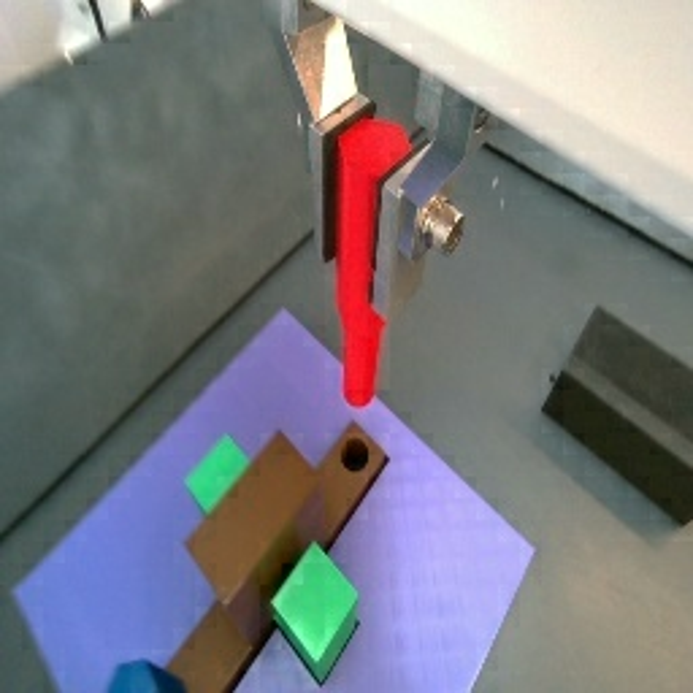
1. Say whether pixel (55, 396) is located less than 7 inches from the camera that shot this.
no
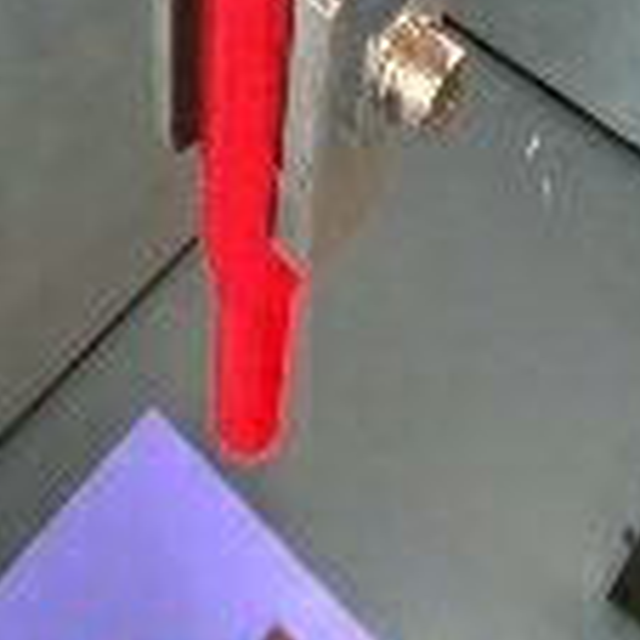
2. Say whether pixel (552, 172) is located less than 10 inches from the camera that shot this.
no
